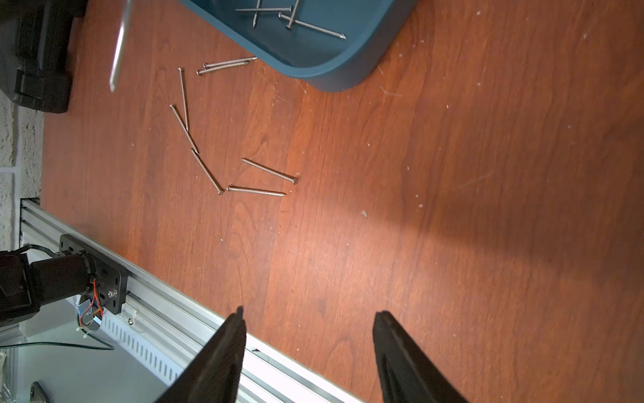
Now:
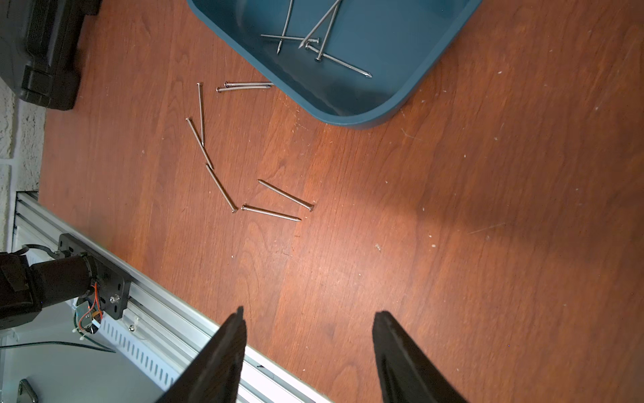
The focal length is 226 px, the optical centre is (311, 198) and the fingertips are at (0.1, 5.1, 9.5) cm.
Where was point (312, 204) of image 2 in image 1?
[295, 176]
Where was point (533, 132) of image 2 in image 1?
[517, 72]
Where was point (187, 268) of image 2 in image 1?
[179, 256]
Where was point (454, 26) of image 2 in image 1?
out of view
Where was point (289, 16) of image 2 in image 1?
out of view
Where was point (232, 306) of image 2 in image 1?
[224, 291]
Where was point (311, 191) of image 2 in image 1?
[294, 163]
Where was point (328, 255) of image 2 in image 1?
[315, 227]
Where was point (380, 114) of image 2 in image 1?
[347, 59]
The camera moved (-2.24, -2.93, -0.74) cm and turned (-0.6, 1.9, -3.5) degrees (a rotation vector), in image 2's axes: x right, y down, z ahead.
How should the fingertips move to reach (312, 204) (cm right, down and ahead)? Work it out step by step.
In image 1: (295, 176)
Lens distortion: small, but non-square pixels can throw off triangulation
Estimated depth: about 23.5 cm
Right of the camera = (x - centre x) * depth / focal length = (312 - 311) * 23.5 / 226 = 0.1 cm
Down from the camera = (y - centre y) * depth / focal length = (204 - 198) * 23.5 / 226 = 0.6 cm
Offset = (right, down, depth) - fingertips = (0.1, 0.6, 23.5) - (0.1, 5.1, 9.5) = (0.0, -4.5, 14.0) cm
Between the fingers? no
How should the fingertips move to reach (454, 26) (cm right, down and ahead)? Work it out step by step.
In image 1: out of view, so can't triangulate
Estimated depth: about 12.6 cm
Right of the camera: about 8.0 cm
Down from the camera: about -9.0 cm
Offset = (right, down, depth) - fingertips = (8.0, -9.0, 12.6) - (0.1, 5.1, 9.5) = (7.9, -14.1, 3.1) cm
Between the fingers? no
